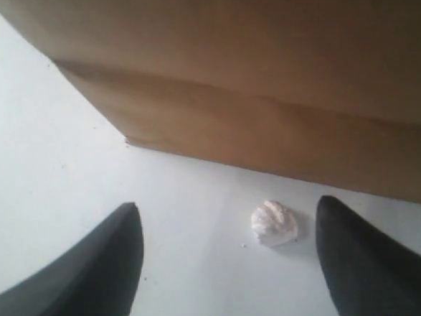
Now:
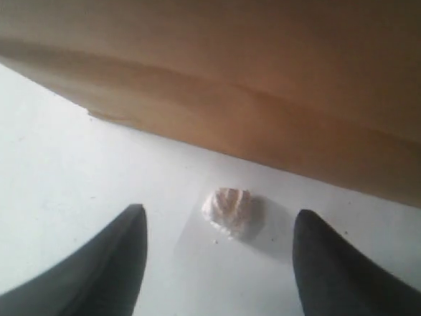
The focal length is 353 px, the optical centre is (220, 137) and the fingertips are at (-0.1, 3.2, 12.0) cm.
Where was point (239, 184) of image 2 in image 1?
[269, 198]
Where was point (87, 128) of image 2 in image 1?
[123, 153]
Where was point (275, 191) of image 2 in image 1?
[308, 202]
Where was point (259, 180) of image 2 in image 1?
[287, 193]
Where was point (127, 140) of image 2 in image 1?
[160, 163]
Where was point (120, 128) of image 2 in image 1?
[151, 152]
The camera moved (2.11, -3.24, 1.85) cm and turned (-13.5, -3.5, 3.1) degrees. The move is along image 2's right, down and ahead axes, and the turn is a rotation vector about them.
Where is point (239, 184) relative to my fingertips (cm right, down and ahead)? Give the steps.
Match in image 1: (269, 198)
Lens distortion: small
Corrected for the turn = (269, 198) rotated by (13.5, 3.5, -3.1) degrees = (292, 111)
Parallax in y = 111 - 184 = -73 px
Pixels from centre = 111 - 137 = -26 px
Depth = (focal length · move down - pixels from centre · move ahead) / parallax = (353 · (-3.24) - (-26) · 1.85) / (-73) = (-1143.72 - (-48.1)) / (-73) = -1095.62 / (-73) = 15.0 cm
Right of the camera = (x - centre x) · depth / focal length = (239 - 220) · 15.0 / 353 = 0.8 cm
Down from the camera = (y - centre y) · depth / focal length = (184 - 137) · 15.0 / 353 = 2.0 cm
From the fingertips = (right, down, depth) - fingertips = (0.8, 2.0, 15.0) - (-0.1, 3.2, 12.0) = (0.9, -1.2, 3.0) cm
Between the fingers? no
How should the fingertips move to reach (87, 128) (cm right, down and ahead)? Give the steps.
Match in image 1: (123, 153)
Lens distortion: small
Corrected for the turn = (123, 153) rotated by (13.5, 3.5, -3.1) degrees = (143, 74)
Parallax in x = 143 - 87 = 56 px
Pixels from centre = 143 - 220 = -77 px
Depth = (focal length · move right - pixels from centre · move ahead) / parallax = (353 · 2.11 - (-77) · 1.85) / 56 = (744.83 - (-142.45)) / 56 = 887.28 / 56 = 15.8 cm
Right of the camera = (x - centre x) · depth / focal length = (87 - 220) · 15.8 / 353 = -6.0 cm
Down from the camera = (y - centre y) · depth / focal length = (128 - 137) · 15.8 / 353 = -0.4 cm
From the fingertips = (right, down, depth) - fingertips = (-6.0, -0.4, 15.8) - (-0.1, 3.2, 12.0) = (-5.9, -3.6, 3.8) cm
Between the fingers? no
